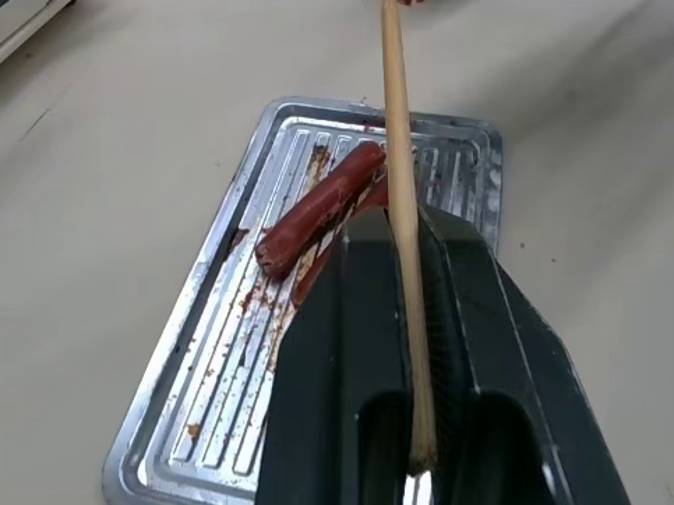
- Toward which side of the frame must the wooden skewer near (399, 162) be moved to get to the sausage near (285, 242)? Say left or right.
= left
- Is the sausage near (285, 242) wider than what fits between fingers that open to 3.6 cm? (yes/no)
= no
- The sausage near (285, 242) doesn't move, so does the wooden skewer near (399, 162) have to travel farther from the camera or closer to the camera to get to it?
= farther
